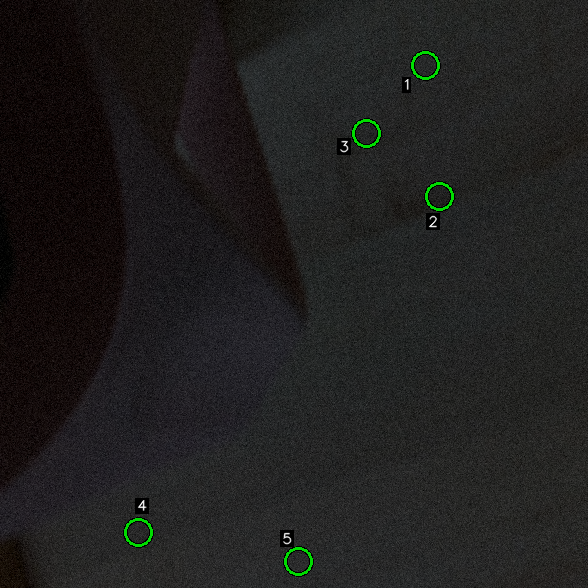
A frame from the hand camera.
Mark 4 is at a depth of 8.9 in.
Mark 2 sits 6.9 in from the camera.
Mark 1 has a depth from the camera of 6.3 in.
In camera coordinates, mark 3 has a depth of 6.5 in.
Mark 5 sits 9.2 in from the camera.
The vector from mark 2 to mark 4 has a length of 5.6 in.
